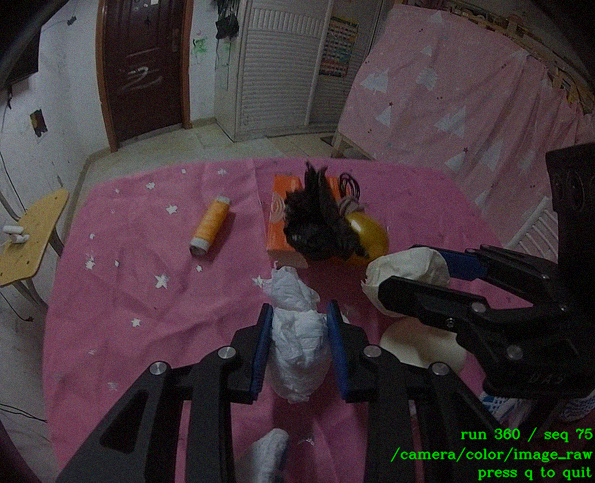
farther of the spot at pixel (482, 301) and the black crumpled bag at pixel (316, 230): the black crumpled bag at pixel (316, 230)
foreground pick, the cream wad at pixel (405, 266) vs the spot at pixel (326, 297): the cream wad at pixel (405, 266)
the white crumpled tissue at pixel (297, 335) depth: 0.103 metres
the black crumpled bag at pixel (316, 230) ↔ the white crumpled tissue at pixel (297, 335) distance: 0.062 metres
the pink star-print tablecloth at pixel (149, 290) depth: 0.140 metres
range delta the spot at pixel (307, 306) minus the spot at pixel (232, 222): -0.071 metres
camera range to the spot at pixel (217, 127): 1.939 metres
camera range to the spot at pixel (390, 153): 1.317 metres
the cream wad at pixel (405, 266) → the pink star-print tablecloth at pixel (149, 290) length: 0.168 metres
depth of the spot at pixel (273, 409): 0.108 metres
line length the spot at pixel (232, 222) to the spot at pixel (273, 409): 0.150 metres
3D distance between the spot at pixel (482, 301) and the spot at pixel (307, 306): 0.088 metres
